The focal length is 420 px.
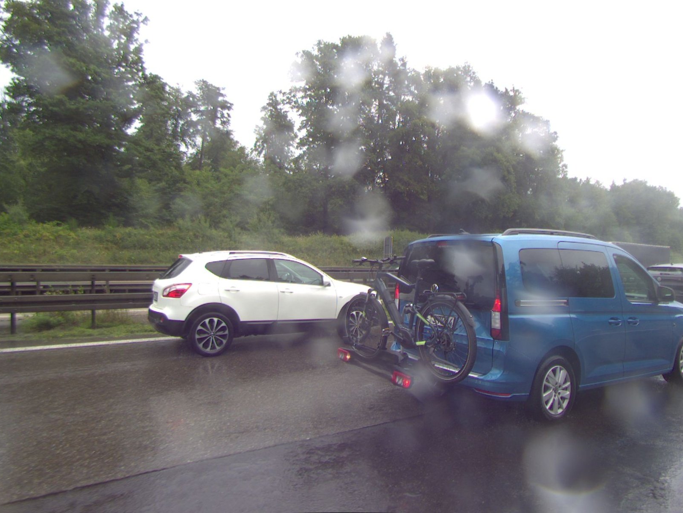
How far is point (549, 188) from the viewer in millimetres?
71957

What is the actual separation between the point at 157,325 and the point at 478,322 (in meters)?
4.61

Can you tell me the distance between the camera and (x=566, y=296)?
13.4 feet

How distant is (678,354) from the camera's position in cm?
513

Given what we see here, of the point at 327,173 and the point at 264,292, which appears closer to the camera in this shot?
the point at 264,292

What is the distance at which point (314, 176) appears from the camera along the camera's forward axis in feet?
158

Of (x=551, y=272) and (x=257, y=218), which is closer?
(x=551, y=272)

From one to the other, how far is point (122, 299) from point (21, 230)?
50.6 feet

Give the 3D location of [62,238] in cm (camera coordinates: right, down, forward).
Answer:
(-2039, -128, 3105)

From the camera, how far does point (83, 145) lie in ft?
118

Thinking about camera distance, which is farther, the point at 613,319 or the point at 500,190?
the point at 500,190

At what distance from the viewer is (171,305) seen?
6.32 m

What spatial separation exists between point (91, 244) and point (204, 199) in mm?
15509

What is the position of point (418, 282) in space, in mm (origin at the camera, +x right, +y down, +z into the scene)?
(695, 224, 3743)

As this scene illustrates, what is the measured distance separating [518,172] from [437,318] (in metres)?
69.7

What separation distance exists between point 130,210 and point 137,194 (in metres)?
1.96

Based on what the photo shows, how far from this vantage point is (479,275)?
12.1 ft

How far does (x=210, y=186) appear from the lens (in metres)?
47.4

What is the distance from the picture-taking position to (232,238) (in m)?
37.1

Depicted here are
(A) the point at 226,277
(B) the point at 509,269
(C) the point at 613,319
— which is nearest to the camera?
(B) the point at 509,269

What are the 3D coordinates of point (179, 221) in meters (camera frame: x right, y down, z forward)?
(-13.64, -2.81, 35.71)

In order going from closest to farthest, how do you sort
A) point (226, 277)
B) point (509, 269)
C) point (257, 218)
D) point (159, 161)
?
point (509, 269) → point (226, 277) → point (159, 161) → point (257, 218)

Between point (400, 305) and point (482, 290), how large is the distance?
28.0 inches
